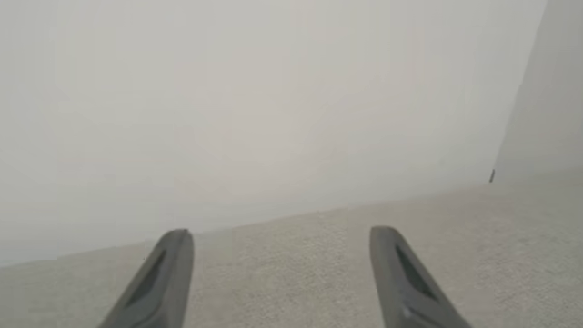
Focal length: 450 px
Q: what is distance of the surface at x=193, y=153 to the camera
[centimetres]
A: 48.5 centimetres.
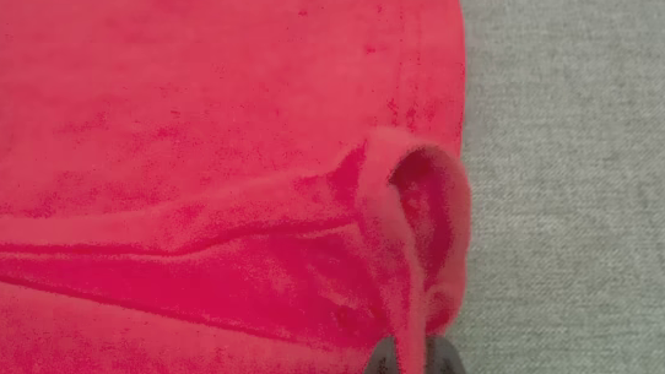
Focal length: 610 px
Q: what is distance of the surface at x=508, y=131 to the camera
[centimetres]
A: 16.4 centimetres.
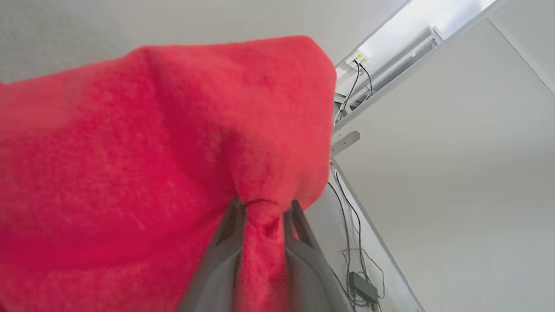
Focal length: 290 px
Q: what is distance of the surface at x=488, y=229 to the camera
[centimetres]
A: 86.7 centimetres.
